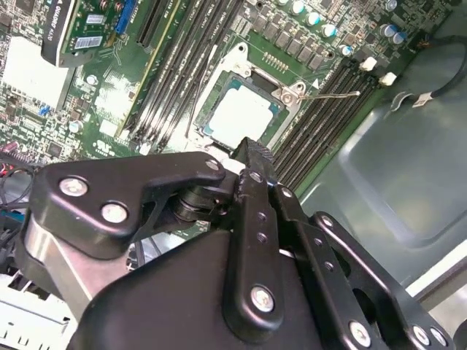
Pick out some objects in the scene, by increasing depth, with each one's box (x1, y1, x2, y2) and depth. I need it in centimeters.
- cylindrical capacitor: [306, 12, 320, 26]; 20.9 cm
- cylindrical capacitor: [322, 24, 337, 37]; 21.2 cm
- white plastic connector: [360, 57, 377, 71]; 21.2 cm
- blue connector: [115, 0, 137, 35]; 21.3 cm
- cylindrical capacitor: [379, 24, 397, 38]; 21.4 cm
- black memory slot: [136, 0, 169, 47]; 21.4 cm
- cylindrical capacitor: [391, 32, 407, 44]; 21.5 cm
- white plastic connector: [379, 72, 397, 86]; 21.7 cm
- cylindrical capacitor: [339, 44, 352, 56]; 21.8 cm
- black memory slot: [274, 61, 352, 168]; 22.8 cm
- black memory slot: [158, 0, 243, 149]; 23.2 cm
- green expansion card: [0, 0, 452, 195]; 23.9 cm
- black memory slot: [279, 76, 365, 184]; 24.6 cm
- black memory slot: [131, 1, 204, 141]; 24.7 cm
- black memory slot: [274, 71, 355, 175]; 24.8 cm
- cylindrical capacitor: [69, 120, 84, 133]; 25.1 cm

